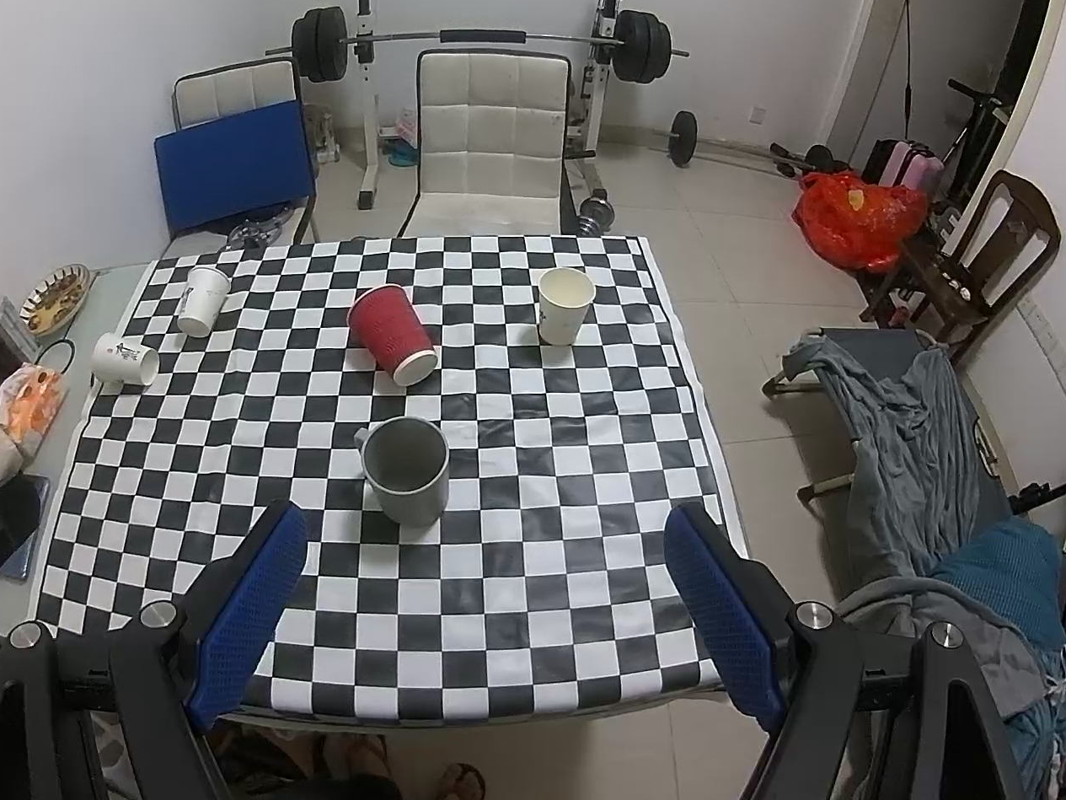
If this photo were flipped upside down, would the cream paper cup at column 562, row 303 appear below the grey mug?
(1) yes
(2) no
1
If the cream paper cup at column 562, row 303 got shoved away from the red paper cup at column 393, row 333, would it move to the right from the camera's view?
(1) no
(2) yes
2
